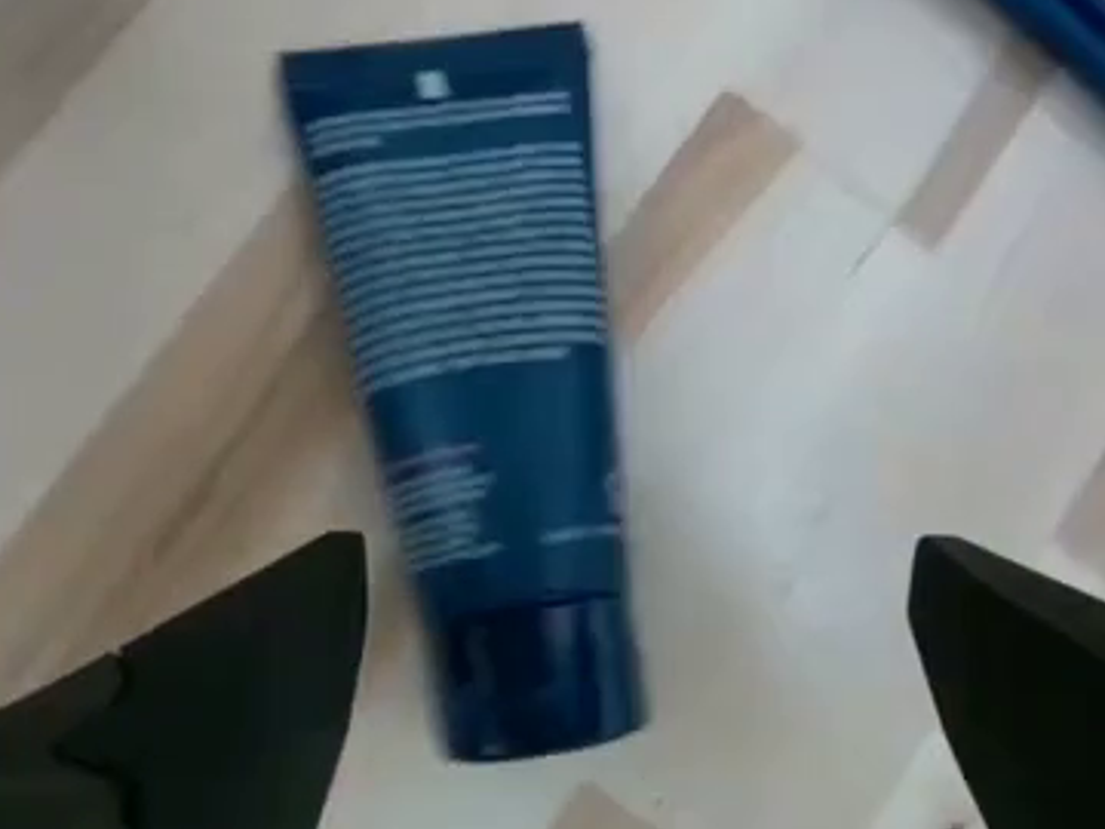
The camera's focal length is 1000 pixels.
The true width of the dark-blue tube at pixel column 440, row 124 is 0.033m.
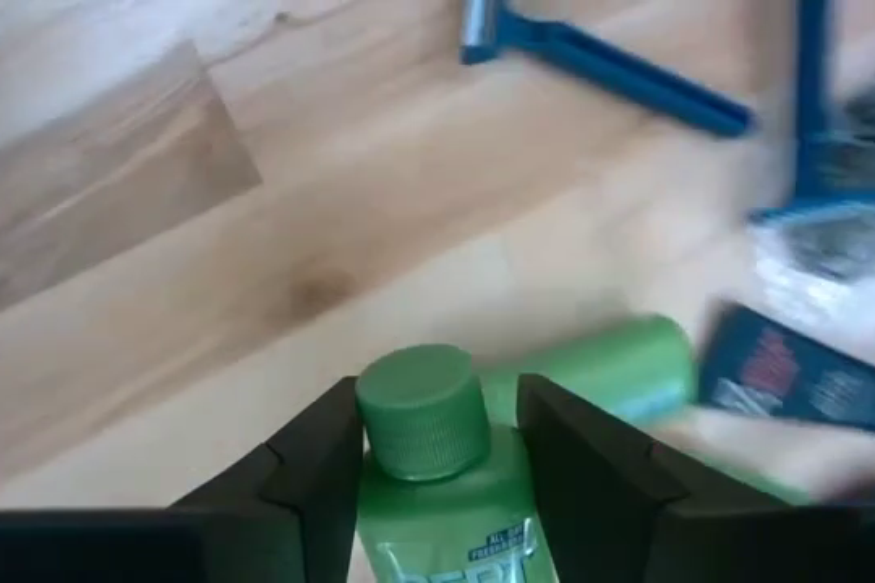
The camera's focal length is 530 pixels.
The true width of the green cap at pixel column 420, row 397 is 0.021m.
